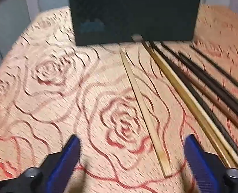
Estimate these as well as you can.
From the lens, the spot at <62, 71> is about 23.7 centimeters away.
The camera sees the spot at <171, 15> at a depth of 25.1 centimeters.
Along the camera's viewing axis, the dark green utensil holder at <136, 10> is 24.4 centimeters out.
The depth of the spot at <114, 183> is 12.8 centimeters.
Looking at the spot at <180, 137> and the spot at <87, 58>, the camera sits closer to the spot at <180, 137>.
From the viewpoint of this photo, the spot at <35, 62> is 25.9 centimeters away.
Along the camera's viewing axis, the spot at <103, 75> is 22.6 centimeters out.
